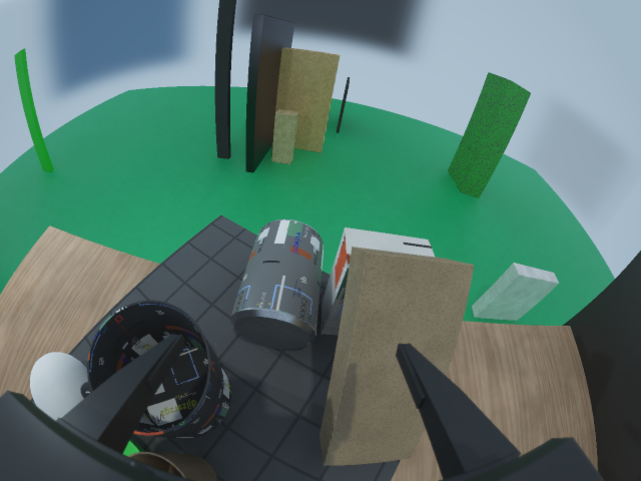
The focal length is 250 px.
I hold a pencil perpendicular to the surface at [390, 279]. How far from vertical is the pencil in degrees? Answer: 48
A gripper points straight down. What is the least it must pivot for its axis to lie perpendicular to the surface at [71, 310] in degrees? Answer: 0
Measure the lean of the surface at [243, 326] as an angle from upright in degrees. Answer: 0
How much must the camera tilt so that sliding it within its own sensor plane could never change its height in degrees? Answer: 45
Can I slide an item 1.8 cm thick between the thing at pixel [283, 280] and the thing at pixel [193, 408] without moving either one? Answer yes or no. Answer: Yes.
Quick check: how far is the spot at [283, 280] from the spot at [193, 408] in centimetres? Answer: 14.4
